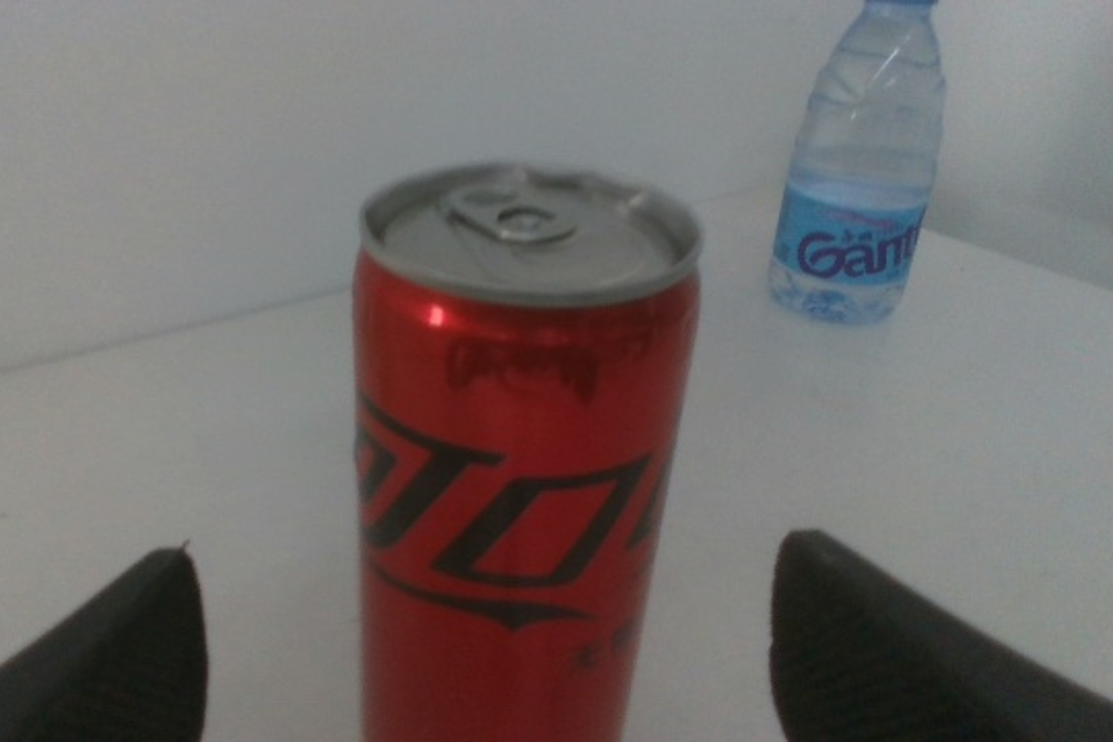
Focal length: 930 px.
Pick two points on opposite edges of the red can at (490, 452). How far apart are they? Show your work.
Real size ~ 6.1 cm
Opposite edges: (357, 452), (672, 452)
Apparent size = 672 - 357 = 315 px
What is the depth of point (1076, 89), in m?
0.632
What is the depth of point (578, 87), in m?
0.520
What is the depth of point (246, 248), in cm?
44.5
